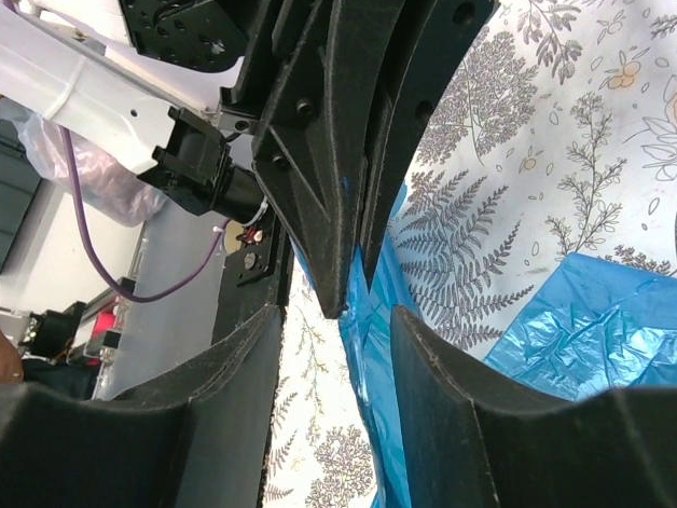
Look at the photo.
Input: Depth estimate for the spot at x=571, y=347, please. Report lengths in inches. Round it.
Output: 8 inches
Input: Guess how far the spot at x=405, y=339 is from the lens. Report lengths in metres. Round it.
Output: 0.12 metres
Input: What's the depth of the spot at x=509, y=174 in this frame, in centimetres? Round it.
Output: 28 centimetres
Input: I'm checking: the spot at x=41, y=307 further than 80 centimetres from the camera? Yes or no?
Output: yes
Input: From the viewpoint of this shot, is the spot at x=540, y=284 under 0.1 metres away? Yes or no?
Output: no
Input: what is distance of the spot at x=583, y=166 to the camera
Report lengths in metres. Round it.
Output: 0.24 metres
